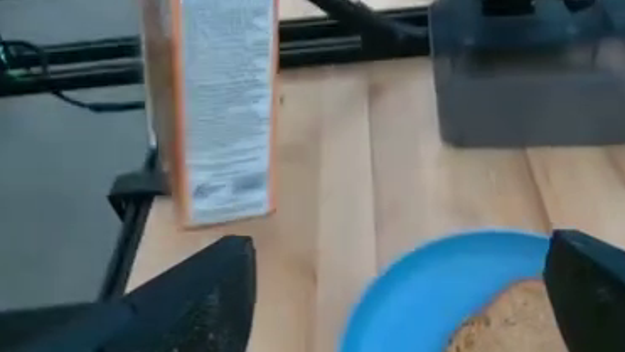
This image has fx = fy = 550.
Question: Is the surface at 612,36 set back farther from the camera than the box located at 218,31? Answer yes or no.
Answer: Yes.

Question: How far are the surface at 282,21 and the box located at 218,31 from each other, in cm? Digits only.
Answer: 29.6

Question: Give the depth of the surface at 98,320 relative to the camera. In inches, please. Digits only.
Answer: 2.8

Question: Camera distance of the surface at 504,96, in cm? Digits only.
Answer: 43.0

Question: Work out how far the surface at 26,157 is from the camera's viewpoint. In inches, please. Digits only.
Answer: 74.8

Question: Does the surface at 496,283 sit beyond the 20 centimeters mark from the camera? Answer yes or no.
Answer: Yes.

